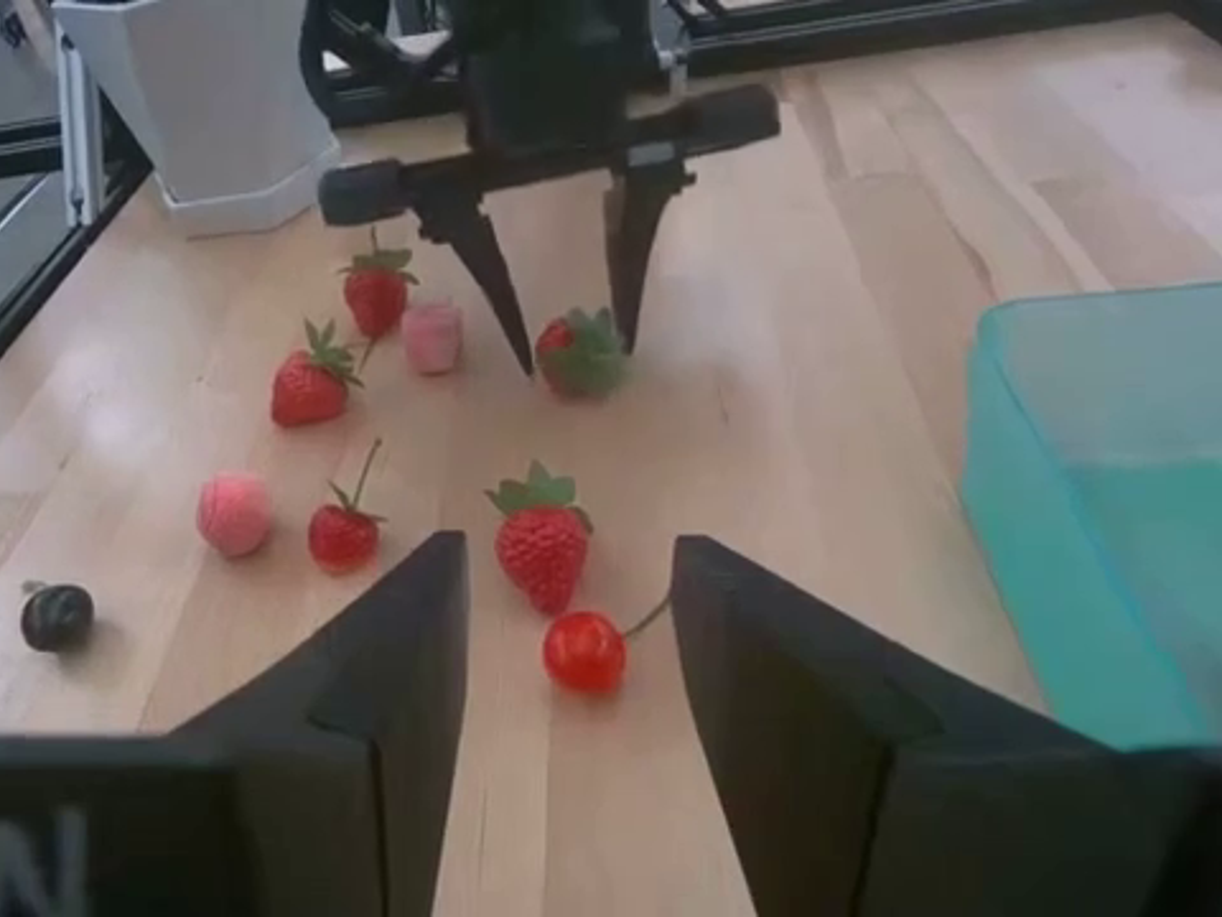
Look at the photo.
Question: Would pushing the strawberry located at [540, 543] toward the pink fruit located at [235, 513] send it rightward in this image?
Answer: no

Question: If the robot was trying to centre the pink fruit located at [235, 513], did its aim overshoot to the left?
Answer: no

